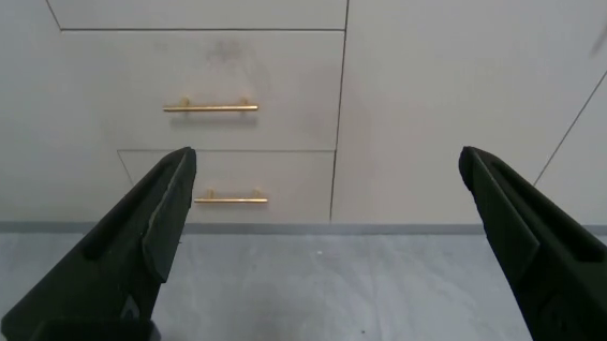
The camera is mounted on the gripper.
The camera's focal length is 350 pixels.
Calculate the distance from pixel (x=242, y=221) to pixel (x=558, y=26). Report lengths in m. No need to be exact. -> It comes to 0.68m.
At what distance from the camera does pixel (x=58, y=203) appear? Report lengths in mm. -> Close to 776mm.
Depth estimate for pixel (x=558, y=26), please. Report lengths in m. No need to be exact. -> Roughly 0.49m.
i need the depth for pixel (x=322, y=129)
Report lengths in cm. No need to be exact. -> The camera is 62cm from pixel (x=322, y=129).
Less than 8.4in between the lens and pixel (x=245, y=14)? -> No.
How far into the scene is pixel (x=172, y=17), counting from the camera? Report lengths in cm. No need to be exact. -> 48cm.
